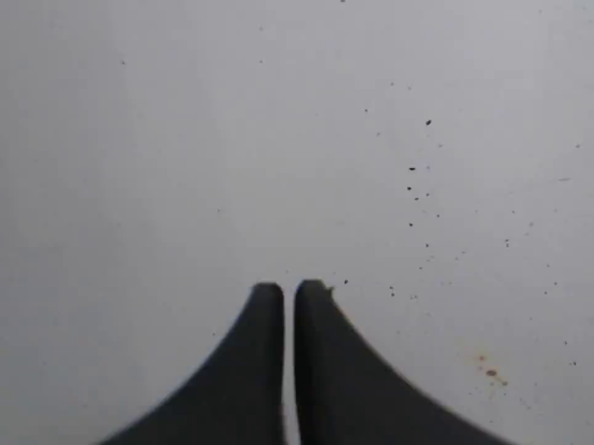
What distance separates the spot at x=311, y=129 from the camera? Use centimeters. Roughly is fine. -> approx. 21 cm
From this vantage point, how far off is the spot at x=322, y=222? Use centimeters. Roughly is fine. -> approx. 23 cm
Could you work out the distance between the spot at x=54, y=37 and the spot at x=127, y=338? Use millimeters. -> approx. 125 mm
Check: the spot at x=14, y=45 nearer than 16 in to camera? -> yes
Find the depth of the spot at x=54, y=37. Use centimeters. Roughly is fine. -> approx. 19 cm
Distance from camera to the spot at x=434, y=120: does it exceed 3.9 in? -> yes
